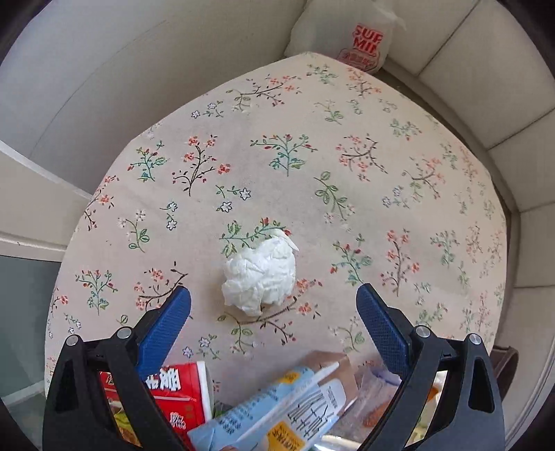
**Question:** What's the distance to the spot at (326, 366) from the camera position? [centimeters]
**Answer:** 12.0 cm.

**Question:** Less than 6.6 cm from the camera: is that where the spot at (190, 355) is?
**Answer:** No.

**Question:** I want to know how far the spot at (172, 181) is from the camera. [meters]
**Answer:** 0.165 m.

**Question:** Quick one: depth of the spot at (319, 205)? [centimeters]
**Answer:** 17.4 cm.

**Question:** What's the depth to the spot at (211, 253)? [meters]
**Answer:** 0.159 m.

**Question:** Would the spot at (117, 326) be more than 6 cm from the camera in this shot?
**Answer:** Yes.

